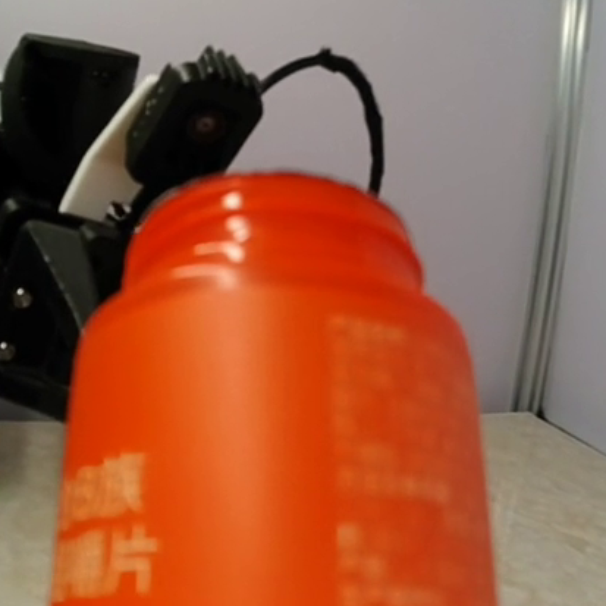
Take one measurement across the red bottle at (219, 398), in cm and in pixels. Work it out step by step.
Actual span ≈ 4.6 cm
Endpoints: (72, 398), (476, 398)
Span in pixels = 476 − 72 = 404 px
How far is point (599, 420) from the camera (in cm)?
91.5
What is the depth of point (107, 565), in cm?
6.7
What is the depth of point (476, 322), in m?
1.015
